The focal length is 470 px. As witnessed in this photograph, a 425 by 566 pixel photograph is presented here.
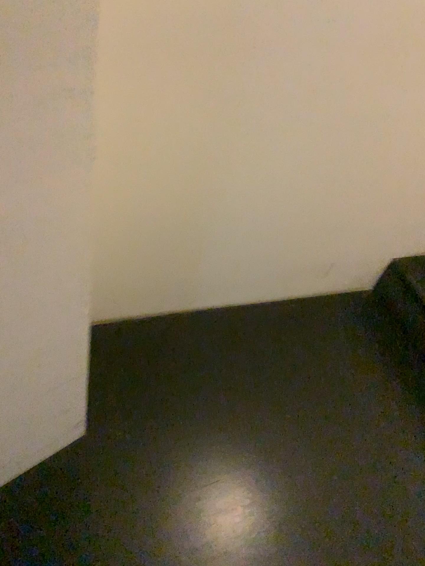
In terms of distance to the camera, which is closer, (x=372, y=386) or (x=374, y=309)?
(x=372, y=386)

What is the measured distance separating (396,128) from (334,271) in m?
0.60

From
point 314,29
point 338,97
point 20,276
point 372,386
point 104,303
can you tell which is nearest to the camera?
point 20,276

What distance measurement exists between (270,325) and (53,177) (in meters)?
1.18

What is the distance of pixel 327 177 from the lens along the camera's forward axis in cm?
136

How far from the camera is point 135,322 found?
157 centimetres

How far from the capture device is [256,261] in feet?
5.13

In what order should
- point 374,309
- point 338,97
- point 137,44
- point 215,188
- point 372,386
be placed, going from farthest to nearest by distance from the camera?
point 374,309, point 372,386, point 215,188, point 338,97, point 137,44

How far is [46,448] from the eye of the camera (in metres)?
1.18

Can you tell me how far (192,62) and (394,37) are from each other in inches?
19.0

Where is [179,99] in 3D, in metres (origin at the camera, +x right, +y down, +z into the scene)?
(-0.07, -0.40, 1.05)

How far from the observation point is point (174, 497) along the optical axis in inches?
48.2

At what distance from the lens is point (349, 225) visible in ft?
5.13

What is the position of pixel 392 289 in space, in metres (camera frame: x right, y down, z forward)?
(0.71, 0.05, 1.86)

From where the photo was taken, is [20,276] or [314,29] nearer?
[20,276]

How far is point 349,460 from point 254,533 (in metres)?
0.37

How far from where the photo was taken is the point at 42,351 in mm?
893

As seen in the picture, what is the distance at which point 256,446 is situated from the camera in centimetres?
136

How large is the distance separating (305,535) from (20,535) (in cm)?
71

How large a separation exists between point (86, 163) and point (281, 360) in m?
1.11

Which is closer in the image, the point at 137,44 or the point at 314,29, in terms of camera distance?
the point at 137,44

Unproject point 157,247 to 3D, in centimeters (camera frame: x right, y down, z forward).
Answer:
(-16, -9, 138)

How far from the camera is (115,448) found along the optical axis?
1273mm
